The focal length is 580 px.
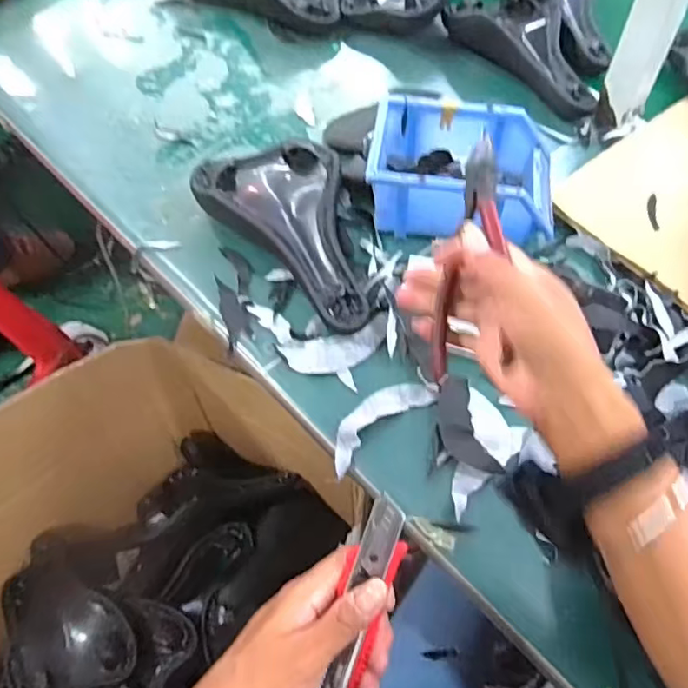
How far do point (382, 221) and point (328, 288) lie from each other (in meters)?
0.100

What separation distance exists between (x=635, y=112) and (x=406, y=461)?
0.508m

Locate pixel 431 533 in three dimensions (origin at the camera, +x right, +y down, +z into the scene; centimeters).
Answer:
(6.7, 14.3, 42.0)

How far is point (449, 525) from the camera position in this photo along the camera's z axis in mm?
421

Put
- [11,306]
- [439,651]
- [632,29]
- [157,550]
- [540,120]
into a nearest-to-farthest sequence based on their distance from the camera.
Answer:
[439,651], [632,29], [540,120], [157,550], [11,306]

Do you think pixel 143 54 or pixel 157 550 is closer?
pixel 143 54

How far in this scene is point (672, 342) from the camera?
49.3 cm

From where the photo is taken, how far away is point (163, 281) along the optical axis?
0.577m

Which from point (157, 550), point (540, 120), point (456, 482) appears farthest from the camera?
point (157, 550)

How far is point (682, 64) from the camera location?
0.708m

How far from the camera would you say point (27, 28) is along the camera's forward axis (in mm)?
807

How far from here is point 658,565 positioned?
10.59 inches

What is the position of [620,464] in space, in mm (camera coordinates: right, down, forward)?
(144, 63, 283)

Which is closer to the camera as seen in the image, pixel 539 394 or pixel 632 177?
pixel 539 394

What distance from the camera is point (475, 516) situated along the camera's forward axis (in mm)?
426

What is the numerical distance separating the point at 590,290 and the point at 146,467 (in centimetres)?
72.4

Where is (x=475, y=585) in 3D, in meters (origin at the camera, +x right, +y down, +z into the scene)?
(0.097, 0.177, 0.403)

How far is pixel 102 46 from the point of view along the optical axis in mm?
773

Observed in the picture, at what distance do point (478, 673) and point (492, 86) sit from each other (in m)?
0.902

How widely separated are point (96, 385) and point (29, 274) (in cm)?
77.6

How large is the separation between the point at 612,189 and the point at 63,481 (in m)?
0.819

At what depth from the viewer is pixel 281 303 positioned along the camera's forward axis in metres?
0.541

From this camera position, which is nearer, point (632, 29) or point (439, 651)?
point (439, 651)
